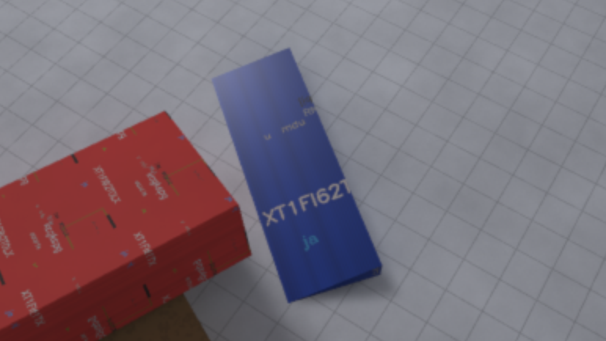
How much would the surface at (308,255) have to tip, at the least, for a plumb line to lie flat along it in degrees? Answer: 77
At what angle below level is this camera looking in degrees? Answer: 58
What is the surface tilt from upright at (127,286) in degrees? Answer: 15
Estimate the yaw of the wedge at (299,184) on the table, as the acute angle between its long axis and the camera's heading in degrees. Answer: 20
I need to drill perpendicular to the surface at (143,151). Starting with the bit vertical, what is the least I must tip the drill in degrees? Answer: 15
